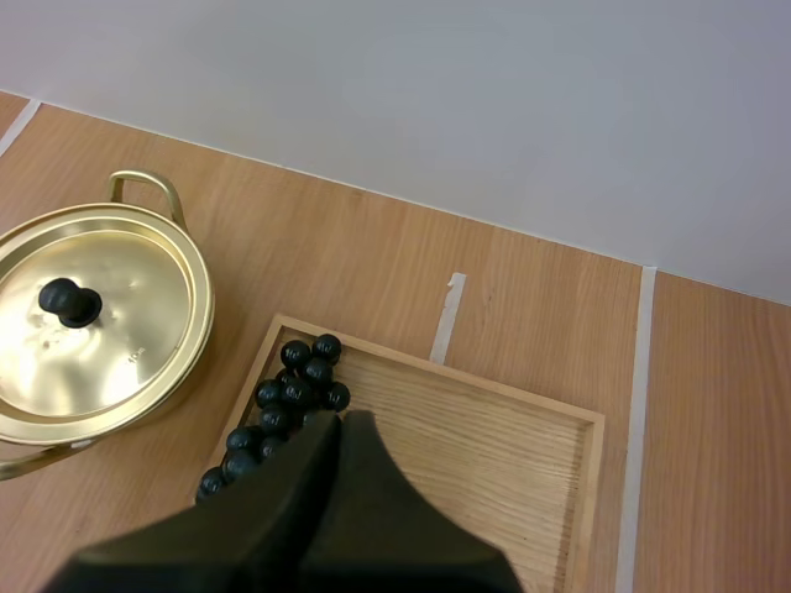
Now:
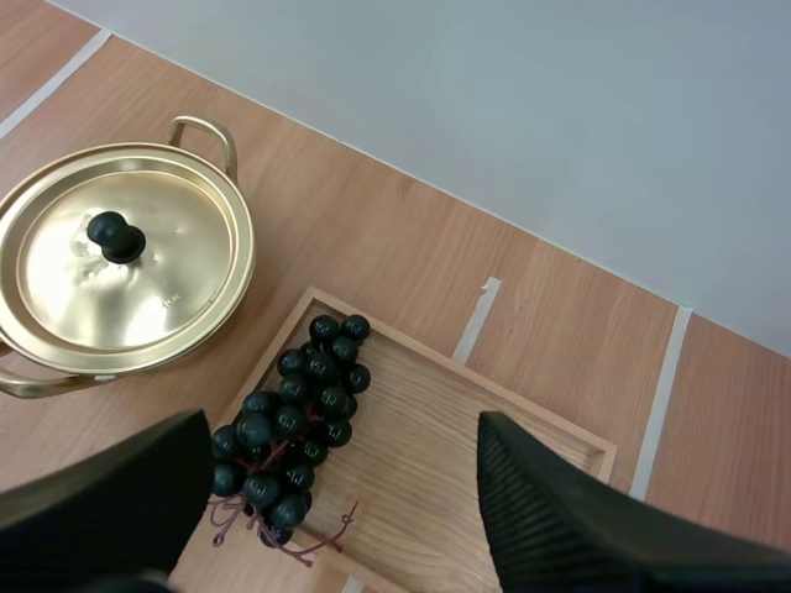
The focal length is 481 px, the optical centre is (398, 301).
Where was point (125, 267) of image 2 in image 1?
[85, 330]
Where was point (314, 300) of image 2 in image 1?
[283, 328]
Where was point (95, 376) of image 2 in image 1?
[72, 444]
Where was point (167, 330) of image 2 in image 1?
[139, 384]
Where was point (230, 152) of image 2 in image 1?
[172, 198]
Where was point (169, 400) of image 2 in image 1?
[157, 454]
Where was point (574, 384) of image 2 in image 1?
[553, 362]
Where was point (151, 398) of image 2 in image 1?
[138, 455]
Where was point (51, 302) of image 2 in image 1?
[18, 379]
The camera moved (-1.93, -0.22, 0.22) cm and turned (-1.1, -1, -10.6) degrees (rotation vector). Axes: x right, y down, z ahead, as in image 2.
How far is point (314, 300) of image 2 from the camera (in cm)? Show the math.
In image 1: (283, 328)
Lens distortion: small
With the camera's turn undone = (283, 328) rotated by (1.1, 1, 10.6) degrees = (290, 298)
Disparity in x = 290 − 314 = -24 px
Pixels from centre = 290 − 398 = -108 px
Depth = (focal length × move right − pixels from centre × move ahead) / disparity = (481 × (-1.93) − (-108) × 0.22) / (-24) = (-928.33 − (-23.76)) / (-24) = -904.57 / (-24) = 37.7 cm
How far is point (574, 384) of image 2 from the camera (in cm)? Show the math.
In image 1: (553, 362)
Lens distortion: small
With the camera's turn undone = (553, 362) rotated by (1.1, 1, 10.6) degrees = (549, 381)
Disparity in x = 549 − 574 = -25 px
Pixels from centre = 549 − 398 = 151 px
Depth = (focal length × move right − pixels from centre × move ahead) / disparity = (481 × (-1.93) − 151 × 0.22) / (-25) = (-928.33 − 33.22) / (-25) = -961.55 / (-25) = 38.5 cm
